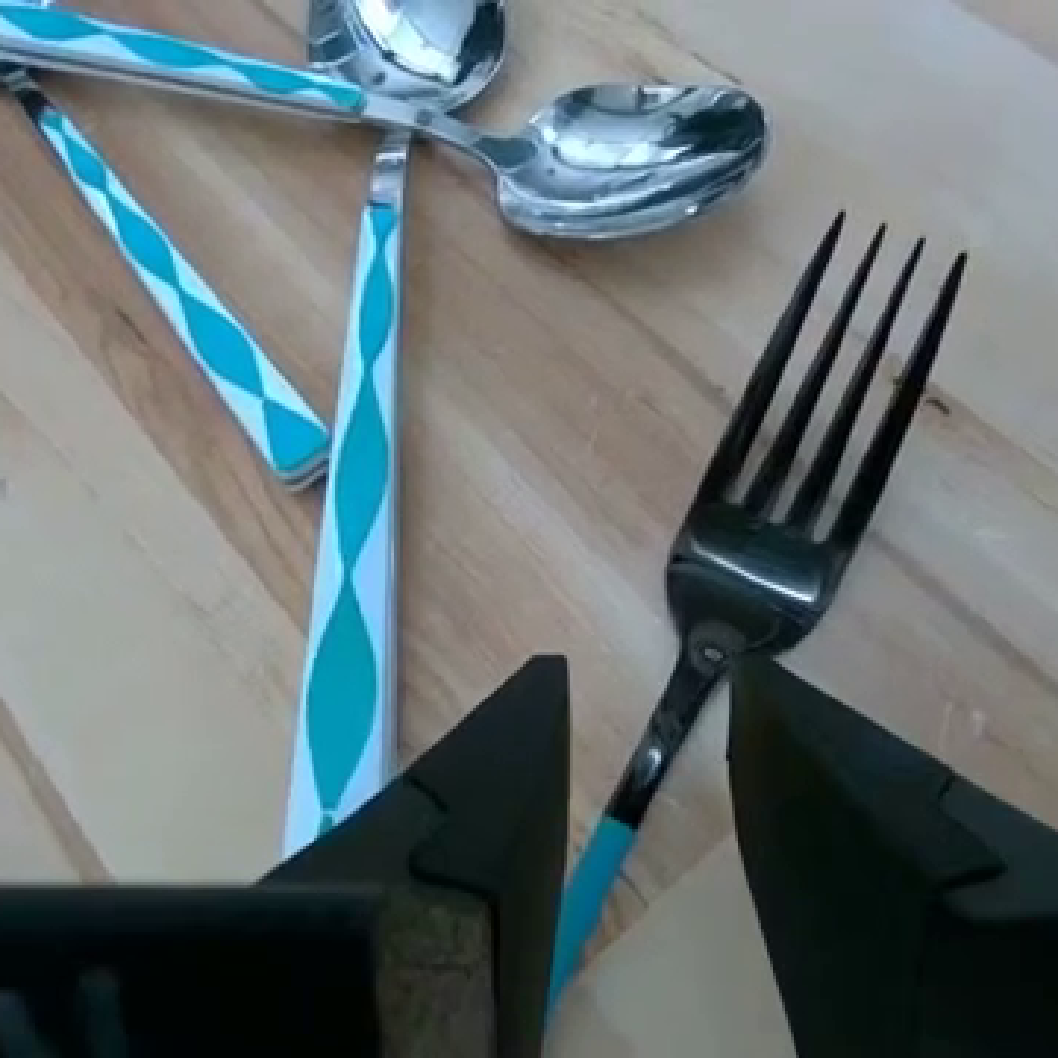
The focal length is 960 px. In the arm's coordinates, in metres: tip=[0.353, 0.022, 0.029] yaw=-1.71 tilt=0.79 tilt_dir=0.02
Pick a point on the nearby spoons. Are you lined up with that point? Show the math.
Nearby spoons: pixel (627, 166)
Going straight down, the gripper lands at: (672, 745)
Error right in the image ≈ -0.003 m
Error up in the image ≈ 0.092 m
Image right, in the arm's axes = (cos(yaw), sin(yaw)) = (cos(-1.71), sin(-1.71)) = (-0.139, -0.990)
Image up, in the arm's axes = (-sin(yaw), cos(yaw)) = (0.990, -0.139)
Move = error right · image right + error up · image up = -0.003 · (-0.139, -0.990) + 0.092 · (0.990, -0.139) = (0.091, -0.010) m
Target = tip + move = (0.353, 0.022) + (0.091, -0.010) = (0.444, 0.012) m
Distance to move = √(0.091² + (-0.010)²) = 0.092 m
Lined up (within 0.02 m)? 0.092 ≥ 0.02, so no
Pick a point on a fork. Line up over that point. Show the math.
Fork: pixel (747, 565)
Going straight down, the gripper lands at: (672, 745)
Error right in the image ≈ 0.013 m
Error up in the image ≈ 0.026 m
Image right, in the arm's axes = (cos(yaw), sin(yaw)) = (cos(-1.71), sin(-1.71)) = (-0.139, -0.990)
Image up, in the arm's axes = (-sin(yaw), cos(yaw)) = (0.990, -0.139)
Move = error right · image right + error up · image up = 0.013 · (-0.139, -0.990) + 0.026 · (0.990, -0.139) = (0.024, -0.016) m
Target = tip + move = (0.353, 0.022) + (0.024, -0.016) = (0.377, 0.006) m
Distance to move = √(0.024² + (-0.016)²) = 0.029 m
Lined up already (within 0.02 m)? 0.029 ≥ 0.02, so no
